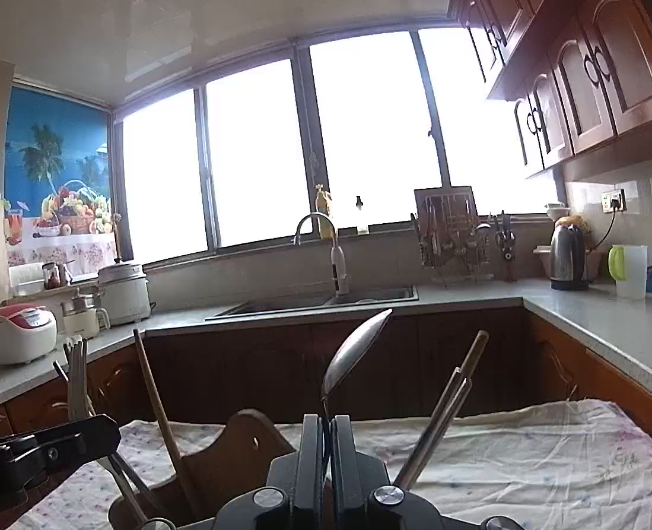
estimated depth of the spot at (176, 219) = 215 centimetres
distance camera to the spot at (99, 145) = 202 centimetres
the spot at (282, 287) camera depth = 182 centimetres
